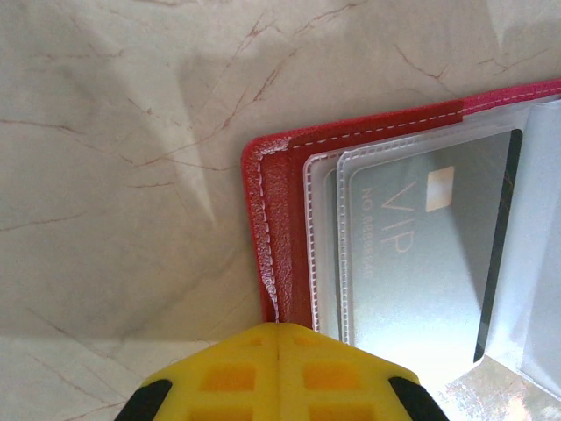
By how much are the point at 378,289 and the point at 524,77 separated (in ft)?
0.245

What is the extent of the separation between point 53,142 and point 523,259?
14.1cm

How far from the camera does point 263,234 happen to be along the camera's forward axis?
8.1 cm

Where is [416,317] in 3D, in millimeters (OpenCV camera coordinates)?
(45, 33, 108)

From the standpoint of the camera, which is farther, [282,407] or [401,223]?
[401,223]

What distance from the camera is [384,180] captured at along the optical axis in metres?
0.086

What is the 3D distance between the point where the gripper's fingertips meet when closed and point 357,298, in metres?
0.025

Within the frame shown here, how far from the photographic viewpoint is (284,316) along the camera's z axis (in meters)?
0.090

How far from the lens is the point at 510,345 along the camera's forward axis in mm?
133

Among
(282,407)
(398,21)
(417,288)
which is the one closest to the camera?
(282,407)

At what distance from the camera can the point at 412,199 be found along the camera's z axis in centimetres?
9.2

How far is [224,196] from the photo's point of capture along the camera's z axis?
0.252 ft

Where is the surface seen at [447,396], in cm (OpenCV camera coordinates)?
(7.1, 7.6, 14.0)

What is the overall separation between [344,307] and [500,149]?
2.55 inches

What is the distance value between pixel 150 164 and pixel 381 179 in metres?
0.054

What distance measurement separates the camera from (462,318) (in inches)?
4.69

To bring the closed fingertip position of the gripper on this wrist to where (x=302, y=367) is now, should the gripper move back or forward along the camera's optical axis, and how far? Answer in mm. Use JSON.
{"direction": "back", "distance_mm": 25}

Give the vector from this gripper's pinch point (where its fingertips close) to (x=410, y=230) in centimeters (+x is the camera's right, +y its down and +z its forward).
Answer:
(3.7, -3.0, 0.2)

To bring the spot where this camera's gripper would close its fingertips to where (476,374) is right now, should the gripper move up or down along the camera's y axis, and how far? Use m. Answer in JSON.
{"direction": "down", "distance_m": 0.034}

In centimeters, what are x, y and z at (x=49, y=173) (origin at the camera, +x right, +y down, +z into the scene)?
(-4.1, -0.7, 6.2)

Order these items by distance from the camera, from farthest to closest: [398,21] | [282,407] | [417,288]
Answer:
[417,288] > [398,21] > [282,407]

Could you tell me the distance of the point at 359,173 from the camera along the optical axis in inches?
3.27

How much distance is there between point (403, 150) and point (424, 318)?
58 millimetres

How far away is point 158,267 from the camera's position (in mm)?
77

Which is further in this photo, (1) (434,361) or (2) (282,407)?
(1) (434,361)

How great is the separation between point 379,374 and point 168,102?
0.065 m

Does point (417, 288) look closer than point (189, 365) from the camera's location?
No
